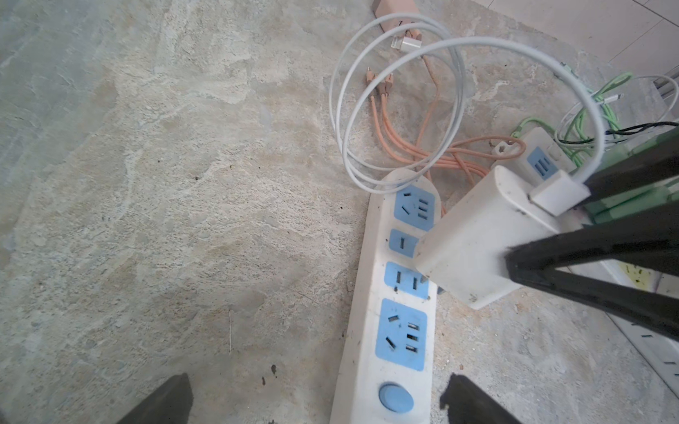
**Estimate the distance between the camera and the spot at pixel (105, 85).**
7.6 inches

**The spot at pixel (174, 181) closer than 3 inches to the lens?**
no

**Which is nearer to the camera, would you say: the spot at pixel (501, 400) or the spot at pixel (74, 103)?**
the spot at pixel (74, 103)

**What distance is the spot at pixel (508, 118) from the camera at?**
14.8 inches

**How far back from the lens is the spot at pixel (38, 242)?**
5.6 inches

